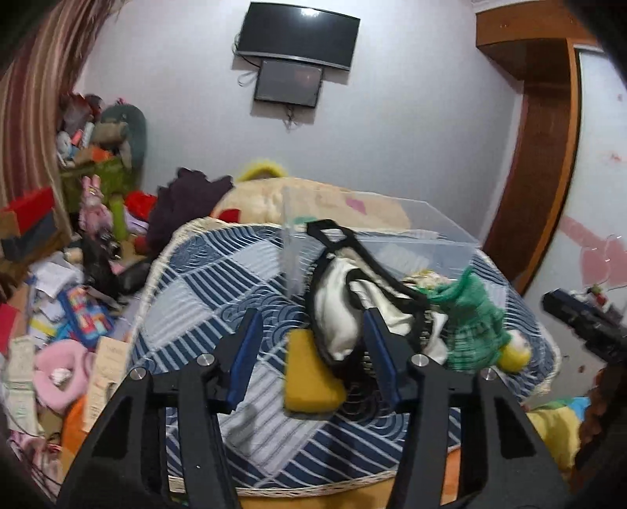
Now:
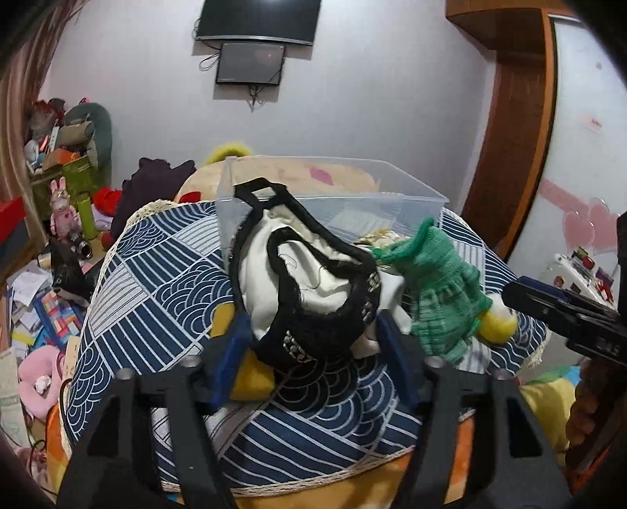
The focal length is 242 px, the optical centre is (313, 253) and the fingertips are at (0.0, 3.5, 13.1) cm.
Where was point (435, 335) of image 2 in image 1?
[467, 362]
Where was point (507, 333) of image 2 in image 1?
[522, 364]
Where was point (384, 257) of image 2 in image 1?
[433, 297]
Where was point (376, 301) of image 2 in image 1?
[429, 333]
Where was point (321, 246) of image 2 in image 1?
[384, 285]
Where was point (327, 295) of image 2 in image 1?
[393, 325]
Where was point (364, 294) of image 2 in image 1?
[421, 327]
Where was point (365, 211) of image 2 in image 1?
[406, 249]
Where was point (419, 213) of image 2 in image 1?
[454, 255]
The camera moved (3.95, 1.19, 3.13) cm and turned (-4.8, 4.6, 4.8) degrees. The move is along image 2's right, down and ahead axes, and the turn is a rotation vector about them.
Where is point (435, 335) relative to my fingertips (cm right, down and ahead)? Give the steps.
In image 1: (467, 362)
Lens distortion: too large to triangulate
Depth by eye: about 14.8 cm
Right of the camera: about 8.6 cm
Down from the camera: about 5.8 cm
From the fingertips = (right, down, depth) - fingertips = (8.6, 5.8, 14.8) - (0.0, 3.5, 13.1) = (8.6, 2.3, 1.7) cm
Between the fingers? no
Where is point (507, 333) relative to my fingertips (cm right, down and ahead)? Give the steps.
In image 1: (522, 364)
Lens distortion: too large to triangulate
Depth by eye: about 15.2 cm
Right of the camera: about 17.0 cm
Down from the camera: about 7.0 cm
From the fingertips = (right, down, depth) - fingertips = (17.0, 7.0, 15.2) - (0.0, 3.5, 13.1) = (17.0, 3.5, 2.1) cm
Between the fingers? no
